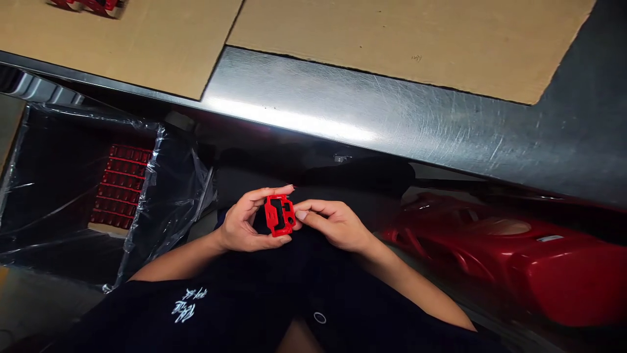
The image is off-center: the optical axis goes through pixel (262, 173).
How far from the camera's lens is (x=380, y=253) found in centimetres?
19.7

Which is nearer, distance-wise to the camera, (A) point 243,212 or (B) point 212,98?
(A) point 243,212

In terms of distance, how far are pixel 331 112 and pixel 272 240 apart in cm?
23.4

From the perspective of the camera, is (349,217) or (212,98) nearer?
(349,217)

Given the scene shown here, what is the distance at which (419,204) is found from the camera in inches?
34.76

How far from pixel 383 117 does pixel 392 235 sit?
40.55 inches

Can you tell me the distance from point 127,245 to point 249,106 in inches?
18.92

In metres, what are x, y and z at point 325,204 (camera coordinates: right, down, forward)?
(0.088, 0.058, 0.216)

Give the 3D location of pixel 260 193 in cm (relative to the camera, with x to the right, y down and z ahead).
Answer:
(-0.2, 3.4, 19.5)

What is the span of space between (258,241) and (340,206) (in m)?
0.12

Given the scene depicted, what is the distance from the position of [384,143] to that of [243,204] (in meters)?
0.22

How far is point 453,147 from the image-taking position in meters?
0.20

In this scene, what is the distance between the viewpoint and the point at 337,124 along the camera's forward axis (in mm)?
213

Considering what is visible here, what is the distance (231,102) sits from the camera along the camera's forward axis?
224 mm

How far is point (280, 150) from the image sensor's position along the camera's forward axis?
2.507ft

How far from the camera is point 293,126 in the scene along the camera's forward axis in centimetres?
21.7

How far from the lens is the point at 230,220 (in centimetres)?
20.3

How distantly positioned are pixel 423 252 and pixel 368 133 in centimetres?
106.0

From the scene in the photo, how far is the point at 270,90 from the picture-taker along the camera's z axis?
218 millimetres

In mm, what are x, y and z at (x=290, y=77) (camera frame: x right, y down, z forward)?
(39, -176, 215)

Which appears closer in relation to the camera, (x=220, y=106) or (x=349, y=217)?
(x=349, y=217)
